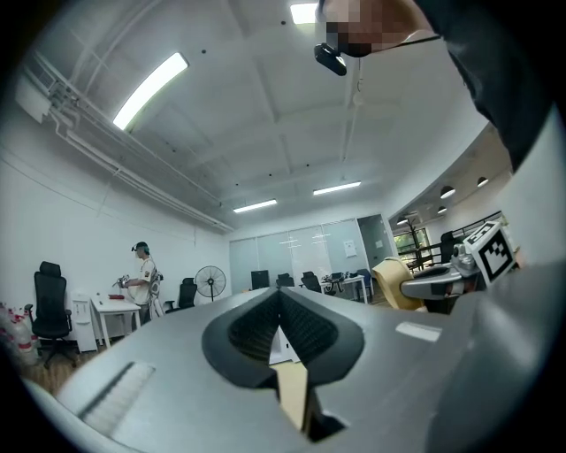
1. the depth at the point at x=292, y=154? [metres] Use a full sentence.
The depth of the point at x=292, y=154 is 3.25 m.
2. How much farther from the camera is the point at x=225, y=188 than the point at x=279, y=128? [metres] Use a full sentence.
Relative to the point at x=279, y=128, the point at x=225, y=188 is further back by 1.59 m.
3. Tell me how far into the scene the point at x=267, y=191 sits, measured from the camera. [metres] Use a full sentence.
The point at x=267, y=191 has a depth from the camera of 4.49 m.
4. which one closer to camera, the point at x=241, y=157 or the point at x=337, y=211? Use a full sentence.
Of the point at x=241, y=157 and the point at x=337, y=211, the lower depth value goes to the point at x=241, y=157.
